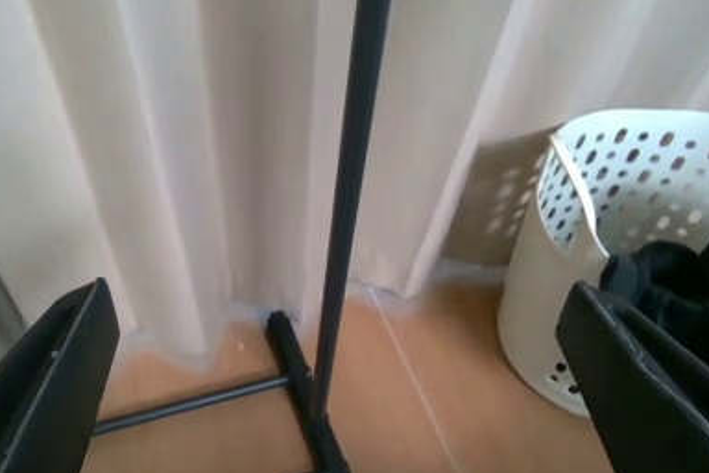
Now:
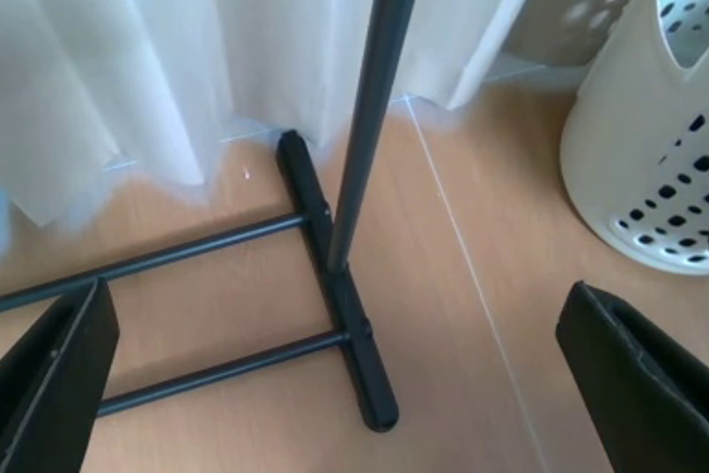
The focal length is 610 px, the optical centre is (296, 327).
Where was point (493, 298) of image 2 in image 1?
[454, 445]
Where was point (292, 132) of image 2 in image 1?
[279, 312]
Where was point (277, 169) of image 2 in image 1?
[267, 342]
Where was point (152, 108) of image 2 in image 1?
[171, 283]
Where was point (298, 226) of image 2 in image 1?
[284, 385]
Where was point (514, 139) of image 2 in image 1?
[459, 320]
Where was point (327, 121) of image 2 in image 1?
[307, 302]
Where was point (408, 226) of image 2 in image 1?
[377, 387]
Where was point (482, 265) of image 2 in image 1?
[442, 418]
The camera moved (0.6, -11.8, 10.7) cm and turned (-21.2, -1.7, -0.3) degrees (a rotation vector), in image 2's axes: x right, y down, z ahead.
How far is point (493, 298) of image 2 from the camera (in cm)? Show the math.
Same point in image 1: (454, 445)
Lens distortion: small
Corrected for the turn = (454, 445) rotated by (21.2, 1.7, 0.3) degrees = (473, 218)
Disparity in y = 218 − 298 = -80 px
Pixels from centre = 218 − 327 = -109 px
Depth = (focal length × move down − pixels from centre × move ahead) ÷ disparity = (610 × (-11.8) − (-109) × 10.7) ÷ (-80) = (-7198 − (-1166.3)) ÷ (-80) = -6031.7 ÷ (-80) = 75.4 cm
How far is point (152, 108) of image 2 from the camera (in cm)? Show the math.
Same point in image 1: (171, 283)
Lens distortion: small
Corrected for the turn = (171, 283) rotated by (21.2, 1.7, 0.3) degrees = (179, 39)
Disparity in y = 39 − 108 = -69 px
Pixels from centre = 39 − 327 = -288 px
Depth = (focal length × move down − pixels from centre × move ahead) ÷ disparity = (610 × (-11.8) − (-288) × 10.7) ÷ (-69) = (-7198 − (-3081.6)) ÷ (-69) = -4116.4 ÷ (-69) = 59.7 cm
